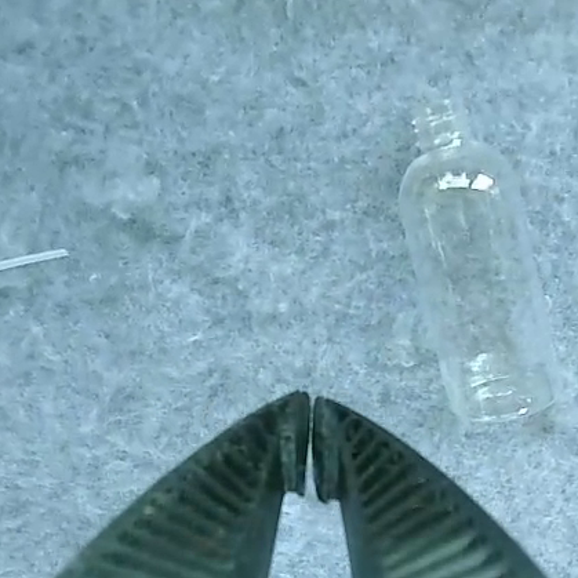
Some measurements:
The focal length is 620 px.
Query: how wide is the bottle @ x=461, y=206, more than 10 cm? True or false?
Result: false
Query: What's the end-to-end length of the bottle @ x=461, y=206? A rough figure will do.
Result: about 13 cm
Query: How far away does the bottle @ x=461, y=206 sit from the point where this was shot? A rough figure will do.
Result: about 24 cm
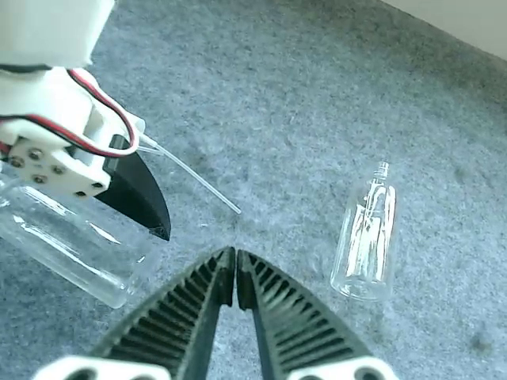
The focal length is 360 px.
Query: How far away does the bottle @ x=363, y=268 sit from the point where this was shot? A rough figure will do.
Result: about 28 cm
